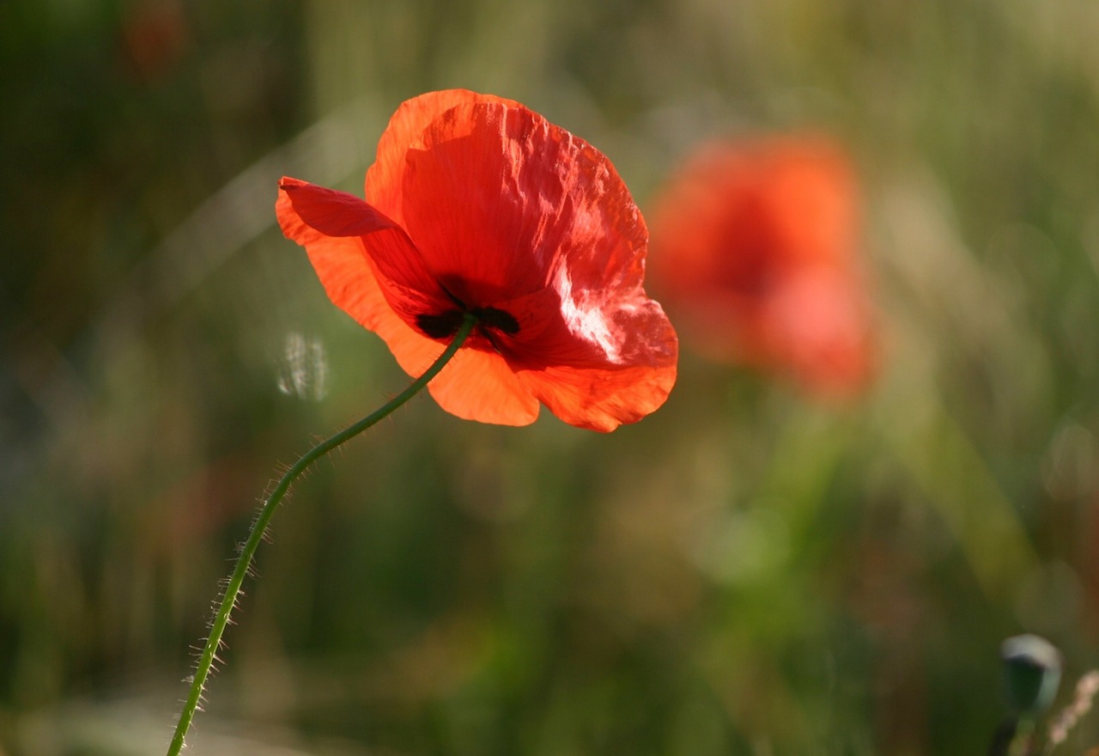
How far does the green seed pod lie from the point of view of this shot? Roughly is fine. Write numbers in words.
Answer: three hundred two millimetres
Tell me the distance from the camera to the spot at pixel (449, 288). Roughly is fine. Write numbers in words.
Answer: three hundred six millimetres
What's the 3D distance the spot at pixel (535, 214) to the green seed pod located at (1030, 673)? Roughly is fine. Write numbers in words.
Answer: one hundred eleven millimetres
